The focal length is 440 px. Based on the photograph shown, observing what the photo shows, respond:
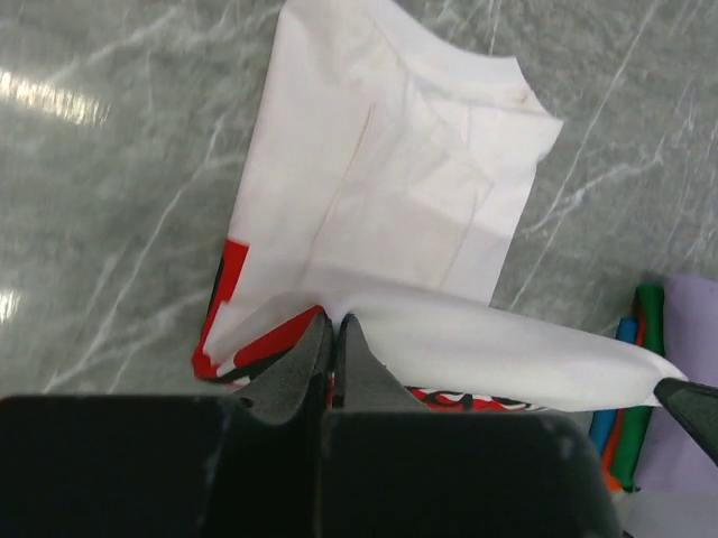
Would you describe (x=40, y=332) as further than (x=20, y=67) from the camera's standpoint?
Yes

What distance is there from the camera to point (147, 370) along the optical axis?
0.259 metres

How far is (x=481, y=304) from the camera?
1.278 ft

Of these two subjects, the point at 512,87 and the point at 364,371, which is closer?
the point at 364,371

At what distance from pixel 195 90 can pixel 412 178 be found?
157 mm

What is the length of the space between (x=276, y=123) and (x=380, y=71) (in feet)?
0.269

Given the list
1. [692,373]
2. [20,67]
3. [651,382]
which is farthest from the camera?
[692,373]

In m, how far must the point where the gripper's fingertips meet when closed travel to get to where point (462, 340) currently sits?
0.061

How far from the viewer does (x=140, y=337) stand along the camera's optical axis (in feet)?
0.831

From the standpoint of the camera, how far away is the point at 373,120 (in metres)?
0.296

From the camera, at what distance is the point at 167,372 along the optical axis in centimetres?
26.6

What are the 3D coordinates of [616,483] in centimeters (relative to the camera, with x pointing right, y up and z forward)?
(30.7, -25.1, 51.4)

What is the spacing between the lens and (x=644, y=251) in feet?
1.672

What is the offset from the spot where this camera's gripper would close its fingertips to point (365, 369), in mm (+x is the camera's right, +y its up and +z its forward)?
(8, -4, -53)

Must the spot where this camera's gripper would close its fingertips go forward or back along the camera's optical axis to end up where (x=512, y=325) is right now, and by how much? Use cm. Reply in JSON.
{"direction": "forward", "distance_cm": 4.9}

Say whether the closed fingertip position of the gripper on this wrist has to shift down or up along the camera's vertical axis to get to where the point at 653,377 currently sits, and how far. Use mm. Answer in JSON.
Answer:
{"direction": "down", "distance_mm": 46}

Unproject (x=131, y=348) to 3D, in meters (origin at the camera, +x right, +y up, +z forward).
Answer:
(-0.130, -0.044, 0.252)

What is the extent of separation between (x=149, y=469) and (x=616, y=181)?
1.698ft

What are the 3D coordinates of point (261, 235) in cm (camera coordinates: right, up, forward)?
(-6.0, 2.3, 27.6)

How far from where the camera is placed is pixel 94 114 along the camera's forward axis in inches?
8.60

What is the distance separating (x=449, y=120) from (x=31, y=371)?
30.8 cm

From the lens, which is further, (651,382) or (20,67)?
(651,382)

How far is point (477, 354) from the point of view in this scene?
19.1 cm

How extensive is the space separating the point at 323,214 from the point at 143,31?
0.141 metres

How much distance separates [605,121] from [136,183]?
0.415m

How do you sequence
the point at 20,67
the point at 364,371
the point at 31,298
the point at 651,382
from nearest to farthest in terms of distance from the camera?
the point at 364,371
the point at 20,67
the point at 31,298
the point at 651,382

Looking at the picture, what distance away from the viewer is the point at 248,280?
0.908 feet
